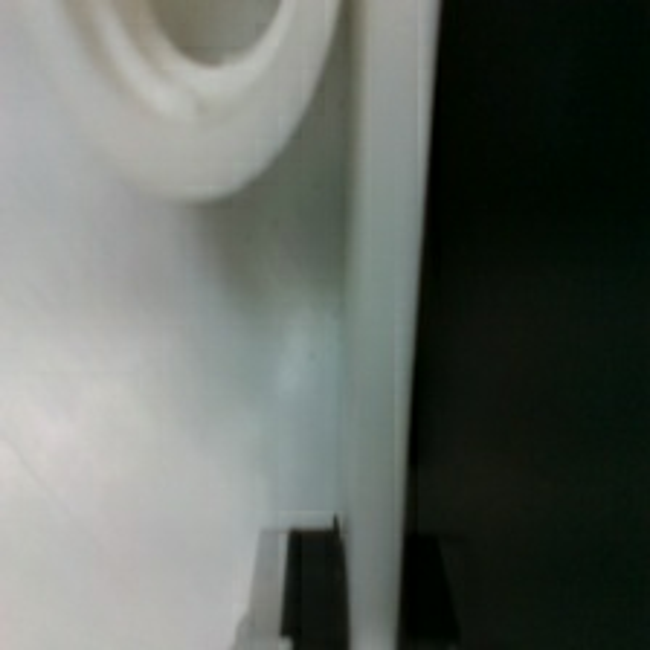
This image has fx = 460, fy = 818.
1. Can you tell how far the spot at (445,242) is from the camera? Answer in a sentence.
The spot at (445,242) lies at roughly 6.7 cm from the camera.
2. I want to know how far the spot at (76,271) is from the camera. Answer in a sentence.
The range from the camera to the spot at (76,271) is 8.2 cm.
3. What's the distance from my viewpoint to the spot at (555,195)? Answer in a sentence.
Looking through the camera, the spot at (555,195) is about 6.7 cm away.
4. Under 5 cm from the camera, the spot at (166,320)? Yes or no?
no
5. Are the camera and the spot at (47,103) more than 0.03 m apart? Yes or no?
yes
